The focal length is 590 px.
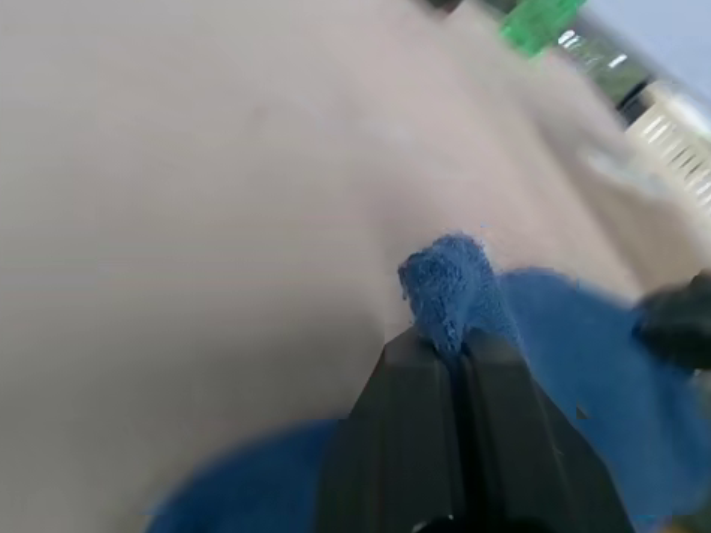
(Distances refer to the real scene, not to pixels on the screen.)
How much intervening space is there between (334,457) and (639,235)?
0.546 meters

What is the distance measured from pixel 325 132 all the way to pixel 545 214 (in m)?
0.194

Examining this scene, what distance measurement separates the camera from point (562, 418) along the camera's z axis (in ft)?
0.225

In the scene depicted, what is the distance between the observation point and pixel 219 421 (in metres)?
0.168

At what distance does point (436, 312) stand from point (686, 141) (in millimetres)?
624

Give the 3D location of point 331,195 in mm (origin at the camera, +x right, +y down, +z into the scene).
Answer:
(-11, -33, 283)

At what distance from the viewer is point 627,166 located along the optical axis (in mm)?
674

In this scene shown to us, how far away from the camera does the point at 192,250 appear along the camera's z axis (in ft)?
0.682

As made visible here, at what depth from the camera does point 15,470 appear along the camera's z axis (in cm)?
13.3

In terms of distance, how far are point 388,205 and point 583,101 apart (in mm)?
548

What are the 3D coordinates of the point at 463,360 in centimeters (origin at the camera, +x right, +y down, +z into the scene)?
(1.5, 1.3, 8.1)

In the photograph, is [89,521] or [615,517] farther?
[89,521]

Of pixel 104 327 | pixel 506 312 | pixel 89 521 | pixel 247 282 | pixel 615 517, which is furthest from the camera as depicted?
pixel 247 282

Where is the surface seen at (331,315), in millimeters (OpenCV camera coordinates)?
(-9, 19, 227)

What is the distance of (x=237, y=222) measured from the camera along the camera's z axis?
9.09 inches

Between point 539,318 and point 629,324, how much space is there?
4.5 cm

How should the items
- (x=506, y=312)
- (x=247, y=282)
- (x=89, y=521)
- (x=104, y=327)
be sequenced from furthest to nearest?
(x=247, y=282) > (x=104, y=327) > (x=89, y=521) > (x=506, y=312)

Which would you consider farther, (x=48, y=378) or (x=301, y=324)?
(x=301, y=324)

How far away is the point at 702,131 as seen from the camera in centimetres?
59.8

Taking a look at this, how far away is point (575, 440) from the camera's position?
6.6cm

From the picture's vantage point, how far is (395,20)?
1.689 ft

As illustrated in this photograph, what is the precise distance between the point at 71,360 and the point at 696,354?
191mm

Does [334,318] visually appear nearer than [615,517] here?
No
